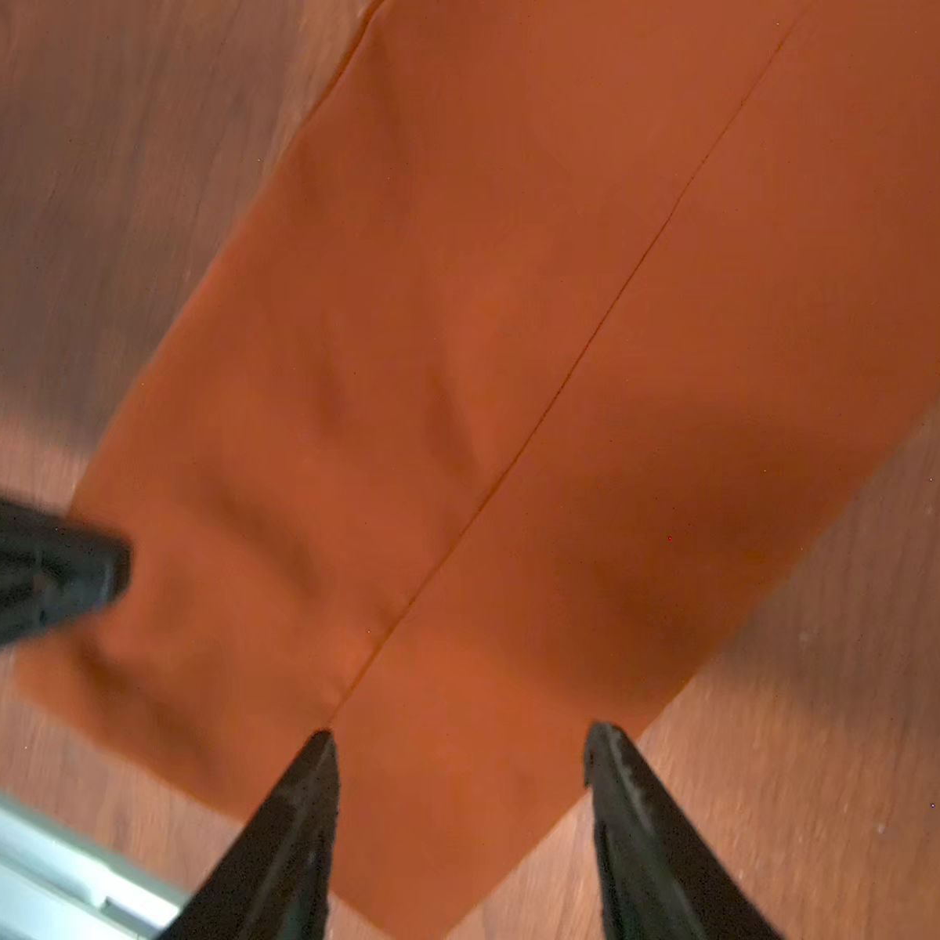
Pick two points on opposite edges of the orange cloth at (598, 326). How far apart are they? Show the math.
Physical size ≈ 22.9 cm
Endpoints: (331, 92), (824, 524)
Size in pixels = √((824 - 331)² + (524 - 92)²) = 655 px
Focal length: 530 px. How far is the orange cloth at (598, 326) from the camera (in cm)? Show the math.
Depth = focal length · physical size / size in pixels = 530 · 22.9 / 655 = 18.5 cm
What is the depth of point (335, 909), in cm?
18.9
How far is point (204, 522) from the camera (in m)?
0.20
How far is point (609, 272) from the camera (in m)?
0.18
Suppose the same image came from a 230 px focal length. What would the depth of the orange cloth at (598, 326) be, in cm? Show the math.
Depth = focal length · physical size / size in pixels = 230 · 22.9 / 655 = 8.0 cm
